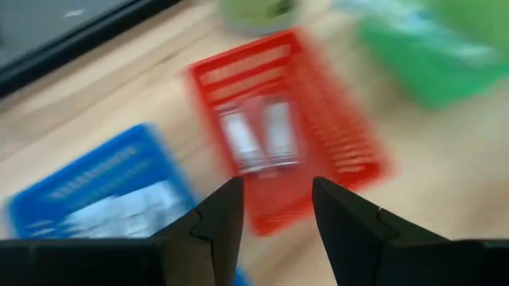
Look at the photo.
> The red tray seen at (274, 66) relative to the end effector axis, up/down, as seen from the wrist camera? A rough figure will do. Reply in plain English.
Just 4 cm up.
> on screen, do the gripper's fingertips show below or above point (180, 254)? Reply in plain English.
In the picture, the gripper's fingertips are above point (180, 254).
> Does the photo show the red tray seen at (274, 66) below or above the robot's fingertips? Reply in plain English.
In the photo, the red tray seen at (274, 66) is above the robot's fingertips.
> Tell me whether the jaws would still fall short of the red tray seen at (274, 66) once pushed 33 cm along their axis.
No.
